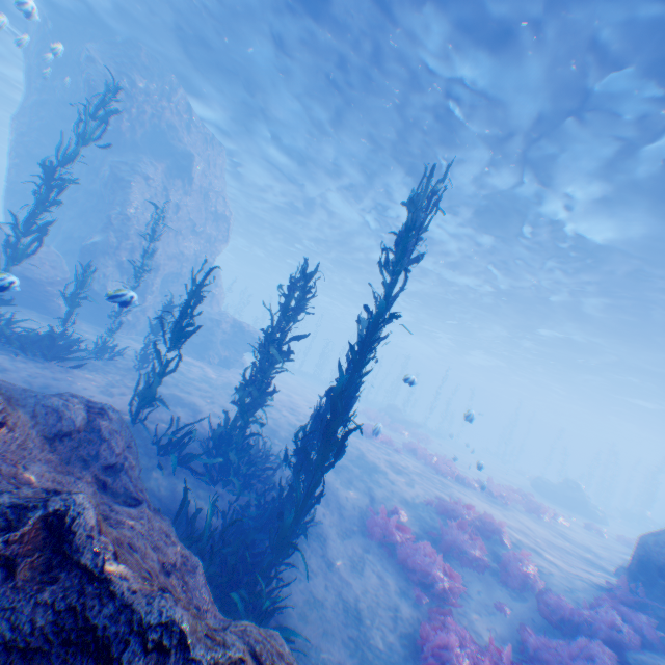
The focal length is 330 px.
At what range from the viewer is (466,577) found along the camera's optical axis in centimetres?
906

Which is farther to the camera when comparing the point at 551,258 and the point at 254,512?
the point at 551,258

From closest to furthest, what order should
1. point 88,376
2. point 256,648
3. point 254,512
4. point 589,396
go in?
point 256,648 → point 254,512 → point 88,376 → point 589,396

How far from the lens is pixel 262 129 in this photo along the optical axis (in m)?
17.5

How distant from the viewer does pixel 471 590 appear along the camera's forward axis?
868cm

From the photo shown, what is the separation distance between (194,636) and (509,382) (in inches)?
2656

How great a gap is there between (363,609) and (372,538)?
2379 mm

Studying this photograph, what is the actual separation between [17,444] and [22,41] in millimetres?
14184

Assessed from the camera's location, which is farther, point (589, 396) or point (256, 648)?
point (589, 396)

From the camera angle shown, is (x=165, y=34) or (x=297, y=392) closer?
(x=165, y=34)

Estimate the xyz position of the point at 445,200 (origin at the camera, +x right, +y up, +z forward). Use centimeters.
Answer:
(568, 668, 1677)

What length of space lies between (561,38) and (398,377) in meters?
39.6

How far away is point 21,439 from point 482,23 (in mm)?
13008

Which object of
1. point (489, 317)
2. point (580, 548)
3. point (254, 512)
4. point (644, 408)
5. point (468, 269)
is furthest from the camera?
point (644, 408)

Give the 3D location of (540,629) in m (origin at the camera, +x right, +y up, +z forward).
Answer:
(4.93, -7.02, 7.87)

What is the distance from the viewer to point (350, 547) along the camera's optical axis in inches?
335

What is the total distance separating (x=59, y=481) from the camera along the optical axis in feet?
12.3

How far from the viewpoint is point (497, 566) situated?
963cm

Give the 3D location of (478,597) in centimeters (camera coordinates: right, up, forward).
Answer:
(373, -678, 849)

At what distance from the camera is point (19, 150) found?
1762 centimetres

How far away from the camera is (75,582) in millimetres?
2301

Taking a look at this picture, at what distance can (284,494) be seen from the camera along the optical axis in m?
7.23

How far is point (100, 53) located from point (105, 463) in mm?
18518
